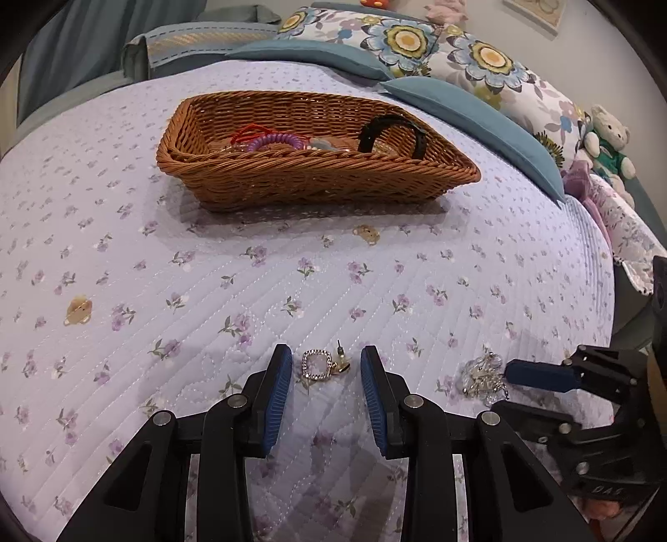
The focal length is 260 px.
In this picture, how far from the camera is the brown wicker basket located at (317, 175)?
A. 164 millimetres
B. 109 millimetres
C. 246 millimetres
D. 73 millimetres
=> A
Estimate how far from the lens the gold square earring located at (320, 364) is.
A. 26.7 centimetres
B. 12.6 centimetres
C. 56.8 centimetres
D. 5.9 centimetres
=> B
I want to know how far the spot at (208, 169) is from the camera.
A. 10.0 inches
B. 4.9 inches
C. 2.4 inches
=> B
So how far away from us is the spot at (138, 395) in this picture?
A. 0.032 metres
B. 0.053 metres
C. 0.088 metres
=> C
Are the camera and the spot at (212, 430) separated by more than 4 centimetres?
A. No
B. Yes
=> B
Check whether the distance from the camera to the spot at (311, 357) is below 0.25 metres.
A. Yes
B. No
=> A
